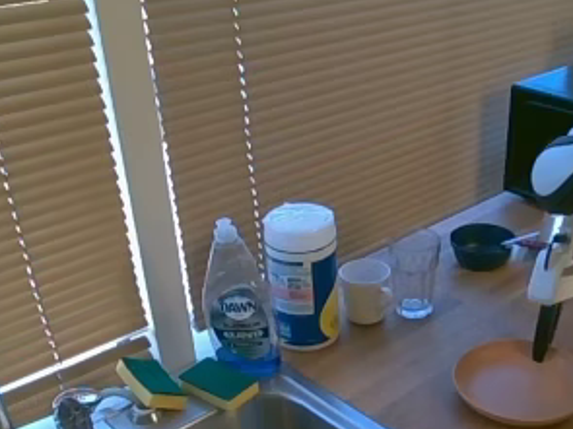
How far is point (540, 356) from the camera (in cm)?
117.2
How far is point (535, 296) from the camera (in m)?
1.080
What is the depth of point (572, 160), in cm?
96.8
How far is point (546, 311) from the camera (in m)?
1.150
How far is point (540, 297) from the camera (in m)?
1.077
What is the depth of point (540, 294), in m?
1.075
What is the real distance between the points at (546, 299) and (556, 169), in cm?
18.8
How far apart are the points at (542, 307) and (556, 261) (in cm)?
10.4
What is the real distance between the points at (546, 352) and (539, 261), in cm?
16.3
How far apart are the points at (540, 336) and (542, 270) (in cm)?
13.2
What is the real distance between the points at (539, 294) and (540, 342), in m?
0.117
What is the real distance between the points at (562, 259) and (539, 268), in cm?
3.5
